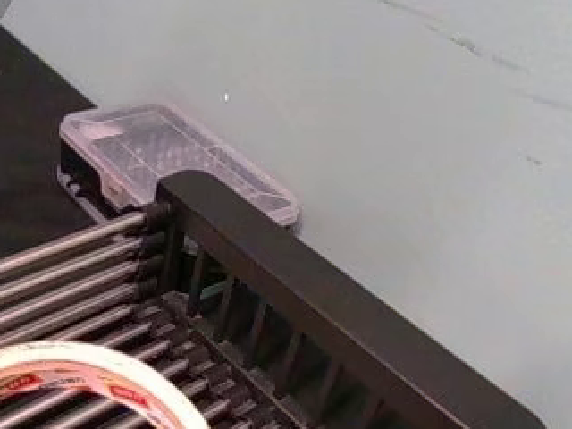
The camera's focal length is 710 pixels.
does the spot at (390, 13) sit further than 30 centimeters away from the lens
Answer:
Yes.
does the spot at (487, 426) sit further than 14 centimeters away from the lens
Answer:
Yes.
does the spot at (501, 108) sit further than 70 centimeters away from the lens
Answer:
No.
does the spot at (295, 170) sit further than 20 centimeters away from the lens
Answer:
Yes.
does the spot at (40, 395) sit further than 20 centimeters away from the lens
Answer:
Yes.
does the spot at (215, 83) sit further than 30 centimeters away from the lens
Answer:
Yes.
